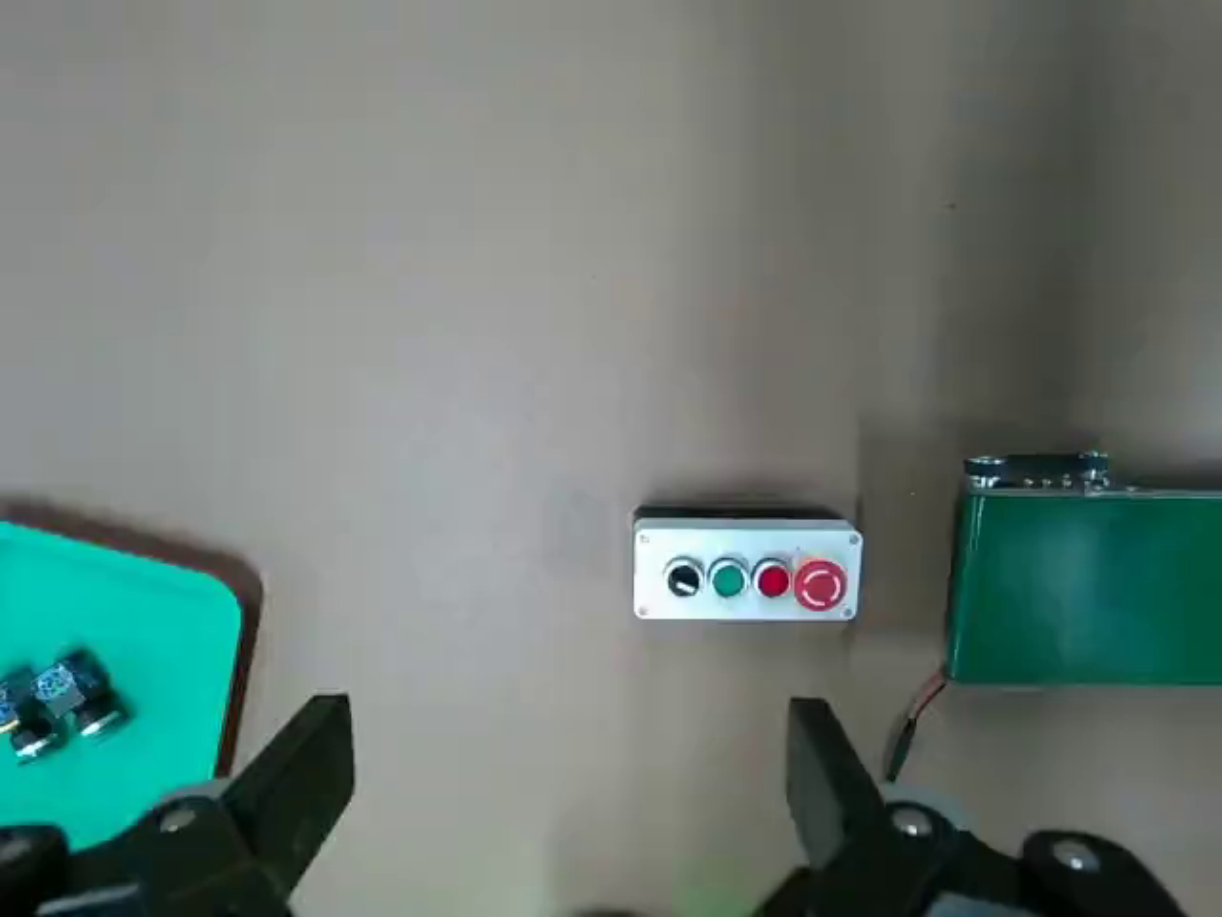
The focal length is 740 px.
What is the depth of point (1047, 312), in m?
0.583
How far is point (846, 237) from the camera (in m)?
0.574
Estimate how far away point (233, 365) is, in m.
0.599
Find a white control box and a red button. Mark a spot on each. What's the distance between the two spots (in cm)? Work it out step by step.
White control box: at (701, 568), depth ≈ 55.5 cm
Red button: at (821, 583), depth ≈ 54.2 cm
Difference in the image plane ≈ 8.7 cm
Depth difference = 55.5 - 54.2 = 1.3 cm
Total distance = √(difference in the image plane² + depth difference²) = √(8.7² + 1.3²) = 8.8 cm
